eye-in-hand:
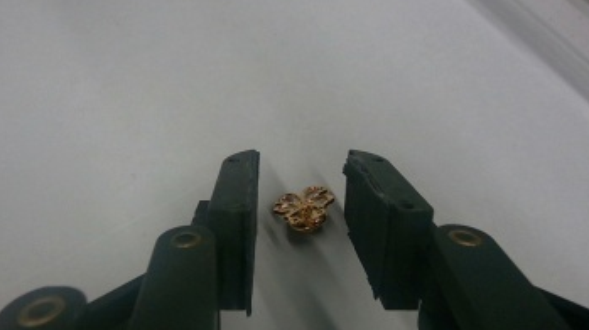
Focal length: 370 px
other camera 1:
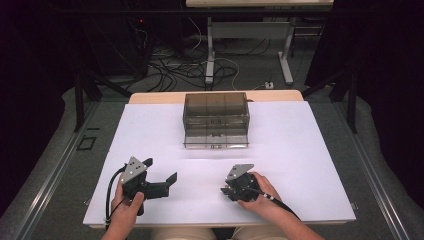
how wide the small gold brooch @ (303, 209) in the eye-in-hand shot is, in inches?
0.6 inches.
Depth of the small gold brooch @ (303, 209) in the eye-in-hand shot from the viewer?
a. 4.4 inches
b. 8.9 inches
a.
